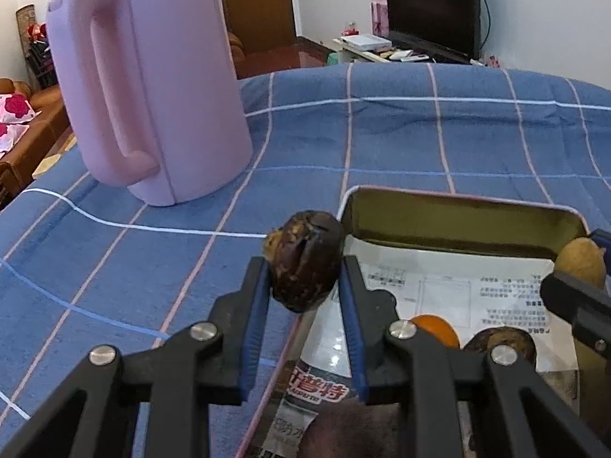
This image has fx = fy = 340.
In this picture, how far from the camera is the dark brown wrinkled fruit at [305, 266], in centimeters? ~10.7 cm
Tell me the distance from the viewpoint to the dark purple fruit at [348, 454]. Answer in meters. ~0.081 m
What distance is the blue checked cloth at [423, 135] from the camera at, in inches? ~12.3 in
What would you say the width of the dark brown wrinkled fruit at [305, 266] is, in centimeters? ~2.7 cm
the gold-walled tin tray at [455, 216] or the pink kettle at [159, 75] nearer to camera The gold-walled tin tray
